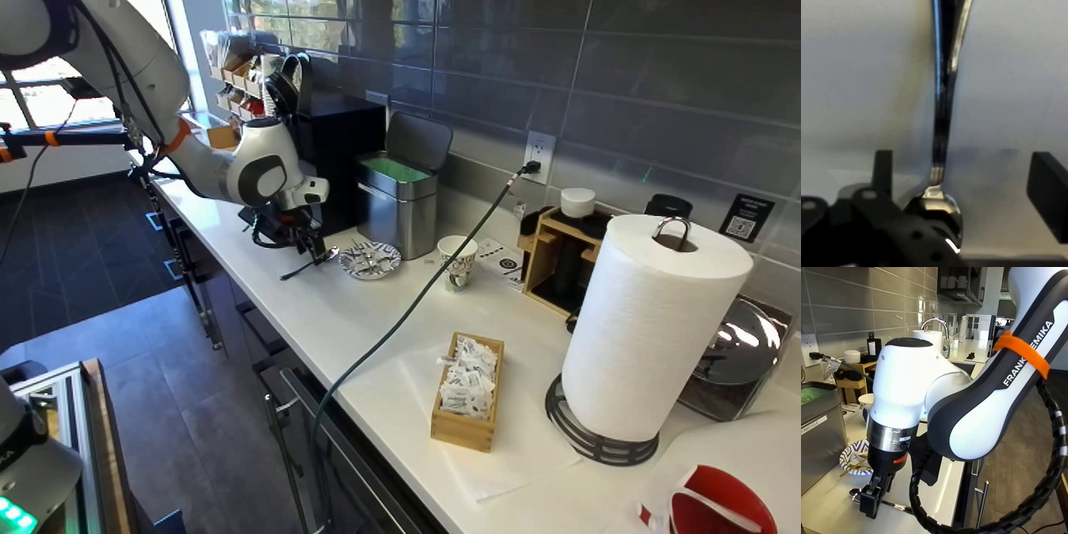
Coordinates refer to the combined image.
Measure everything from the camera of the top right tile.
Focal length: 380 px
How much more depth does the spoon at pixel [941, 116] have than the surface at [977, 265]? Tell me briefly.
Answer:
Approximately 74 mm.
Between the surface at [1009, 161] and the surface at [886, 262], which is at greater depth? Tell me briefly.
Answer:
It's the surface at [1009, 161].
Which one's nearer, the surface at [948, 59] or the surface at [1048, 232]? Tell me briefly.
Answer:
That would be the surface at [948, 59].
